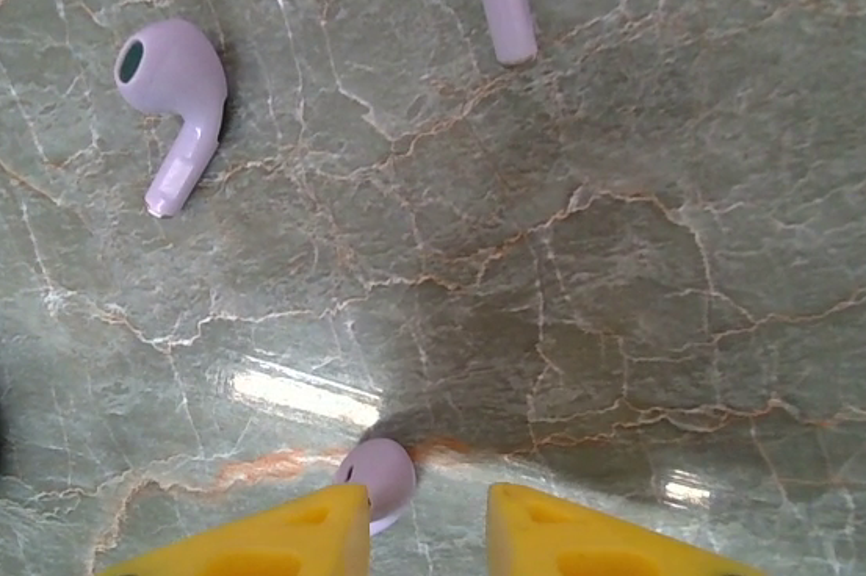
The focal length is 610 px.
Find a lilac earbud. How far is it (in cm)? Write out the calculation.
Location: (384, 475)
Endpoints: (355, 446), (403, 512)
Size in pixels = √((403 − 355)² + (512 − 446)²) = 82 px
True size ≈ 1.4 cm
Distance from the camera = focal length × true size / size in pixels = 610 × 1.4 / 82 = 10.4 cm
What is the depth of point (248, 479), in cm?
12.1
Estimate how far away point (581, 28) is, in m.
0.088
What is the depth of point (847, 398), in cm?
9.1
